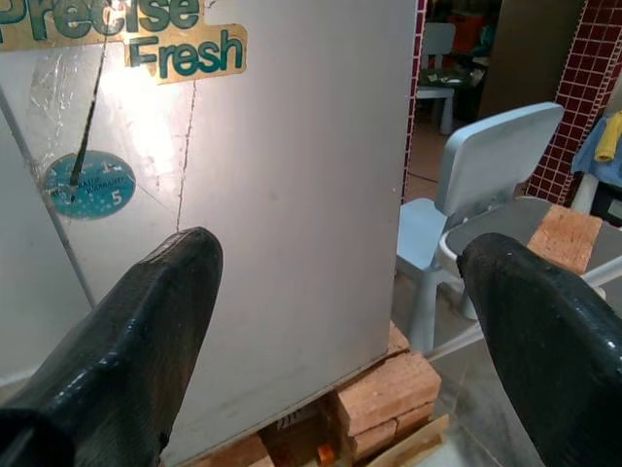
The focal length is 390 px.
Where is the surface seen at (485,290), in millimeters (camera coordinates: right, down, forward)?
(41, 15, 92)

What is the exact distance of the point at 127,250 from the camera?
0.428 m

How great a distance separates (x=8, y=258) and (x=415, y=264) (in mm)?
774

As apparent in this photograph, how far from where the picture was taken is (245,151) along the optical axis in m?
0.443

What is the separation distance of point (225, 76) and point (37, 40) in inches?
6.14

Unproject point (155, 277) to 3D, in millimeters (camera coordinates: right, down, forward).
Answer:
(-28, 9, 72)

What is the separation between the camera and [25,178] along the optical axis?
355 mm

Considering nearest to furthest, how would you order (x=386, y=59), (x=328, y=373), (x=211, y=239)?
(x=211, y=239) → (x=386, y=59) → (x=328, y=373)

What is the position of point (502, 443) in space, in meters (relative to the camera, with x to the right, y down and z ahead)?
(0.421, 0.472, 0.859)

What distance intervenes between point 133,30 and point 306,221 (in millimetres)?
293

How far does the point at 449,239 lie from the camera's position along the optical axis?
32.37 inches

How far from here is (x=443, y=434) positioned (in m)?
0.869

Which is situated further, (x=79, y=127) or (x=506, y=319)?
(x=79, y=127)

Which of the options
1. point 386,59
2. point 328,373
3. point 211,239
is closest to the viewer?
point 211,239

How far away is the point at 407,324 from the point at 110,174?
82.4 centimetres

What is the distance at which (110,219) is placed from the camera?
404mm

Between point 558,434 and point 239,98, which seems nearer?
point 558,434

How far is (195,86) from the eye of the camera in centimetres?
38.4

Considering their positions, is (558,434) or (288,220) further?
(288,220)

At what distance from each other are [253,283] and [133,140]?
0.241m

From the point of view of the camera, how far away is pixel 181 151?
40.5 centimetres

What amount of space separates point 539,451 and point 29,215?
0.432m

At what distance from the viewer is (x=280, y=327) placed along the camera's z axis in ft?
1.961
